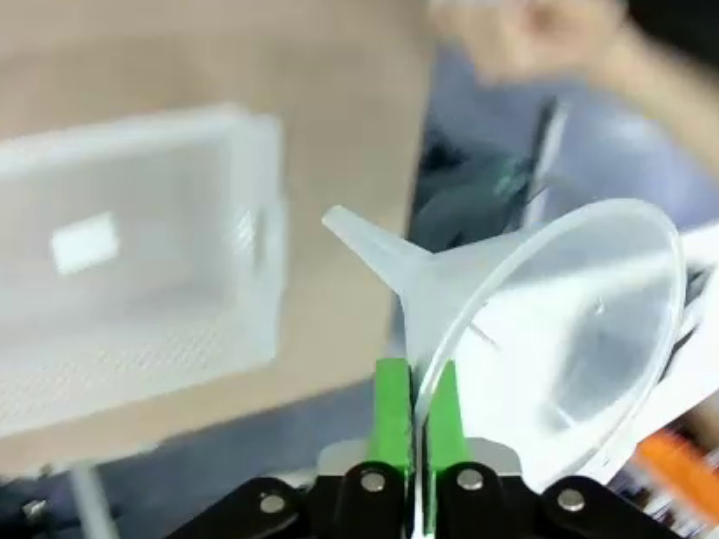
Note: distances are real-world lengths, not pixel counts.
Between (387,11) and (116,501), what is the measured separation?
5.591ft

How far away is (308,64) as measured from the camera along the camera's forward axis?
1.672ft

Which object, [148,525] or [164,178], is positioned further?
[148,525]

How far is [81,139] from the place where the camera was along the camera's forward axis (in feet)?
1.339

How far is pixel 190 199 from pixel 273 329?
0.426ft

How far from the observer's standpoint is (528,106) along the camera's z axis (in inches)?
80.14

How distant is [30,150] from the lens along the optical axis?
394mm

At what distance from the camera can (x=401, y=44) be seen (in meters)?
0.546

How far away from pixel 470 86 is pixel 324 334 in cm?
141.5

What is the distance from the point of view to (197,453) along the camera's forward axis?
185.3cm

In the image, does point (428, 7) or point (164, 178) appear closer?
point (164, 178)

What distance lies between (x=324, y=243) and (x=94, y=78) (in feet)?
0.898

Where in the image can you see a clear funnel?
(575, 311)

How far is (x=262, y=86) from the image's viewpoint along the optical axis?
499 mm

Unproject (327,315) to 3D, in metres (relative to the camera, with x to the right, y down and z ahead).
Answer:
(-0.033, 0.048, 0.665)

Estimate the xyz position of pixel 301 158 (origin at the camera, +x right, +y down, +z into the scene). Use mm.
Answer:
(-51, -97, 554)

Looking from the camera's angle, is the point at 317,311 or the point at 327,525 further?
the point at 317,311

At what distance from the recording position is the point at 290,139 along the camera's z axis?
53.9cm
